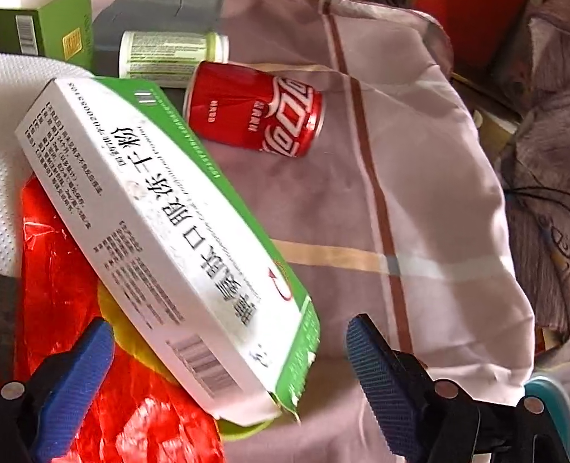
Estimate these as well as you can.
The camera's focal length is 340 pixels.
**Question:** depth of the pale green bottle at (171, 53)
(Unit: mm) Digits only.
**Answer:** 234

**Question:** Which is farther away in this picture, the point at (472, 27) or the point at (452, 110)?
**Answer:** point at (472, 27)

**Question:** Please report the distance between the lens and the red soda can at (258, 111). (Unit: mm) Digits only.
**Answer:** 223

**Question:** need distance the pale green bottle at (171, 53) to the red soda can at (258, 111)
(Unit: mm) Digits only.
**Answer:** 92

**Question:** the open green box at (34, 22) further from lens than the desk at (392, 184)
Yes or no?
**Answer:** no

**Question:** please estimate depth for the point at (168, 380)
(Unit: mm) Digits only.
**Answer:** 124

**Question:** depth of the long white-and-green carton at (168, 240)
(Unit: mm) Digits only.
**Answer:** 108

